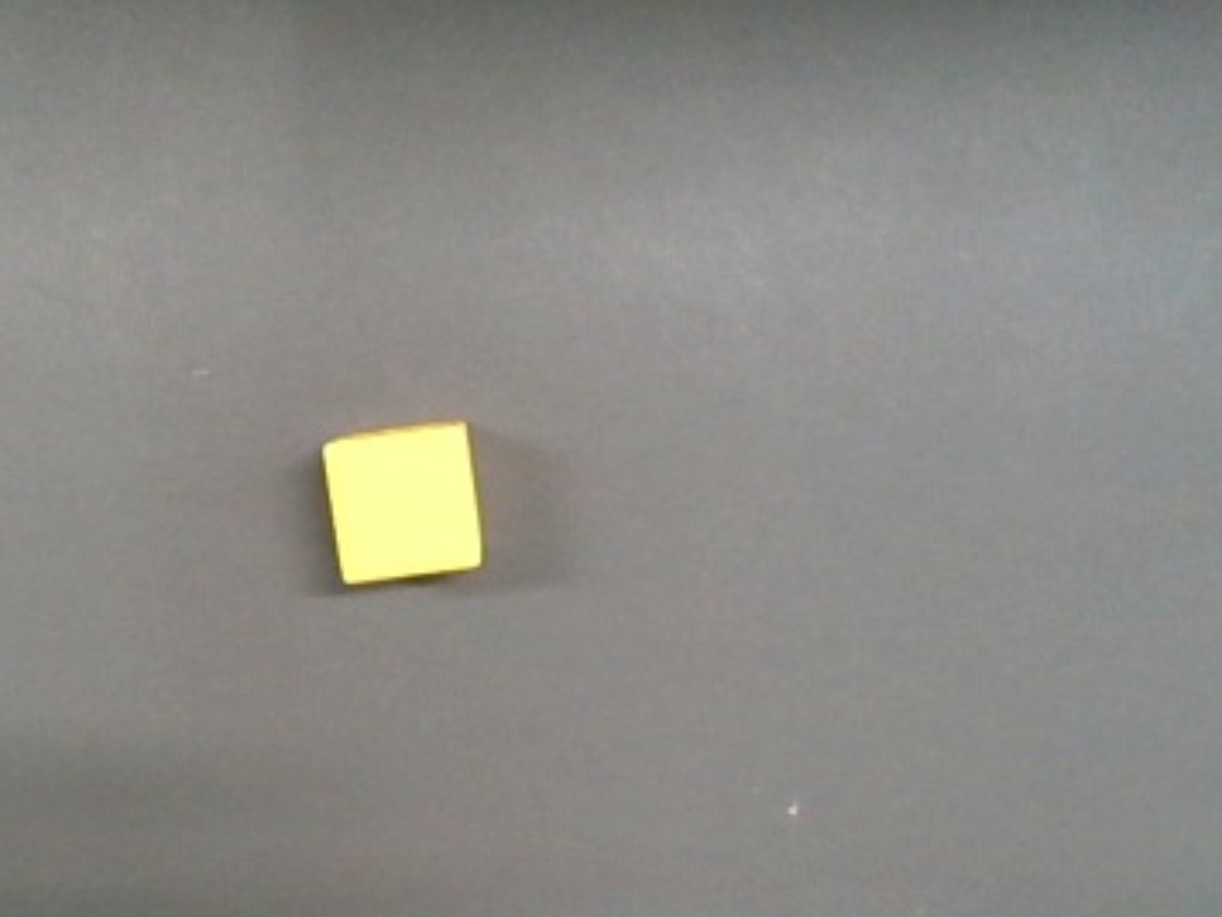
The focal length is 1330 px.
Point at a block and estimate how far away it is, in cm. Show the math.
Pixel: (399, 485)
Edge pixels: (394, 431), (411, 574)
Size in pixels = √((411 - 394)² + (574 - 431)²) = 144 px
Actual size ≈ 5.0 cm
Depth = focal length · actual size / size in pixels = 1330 · 5.0 / 144 = 46.2 cm
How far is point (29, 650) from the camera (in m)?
0.523
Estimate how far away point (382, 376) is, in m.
0.500
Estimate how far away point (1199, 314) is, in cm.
48.7
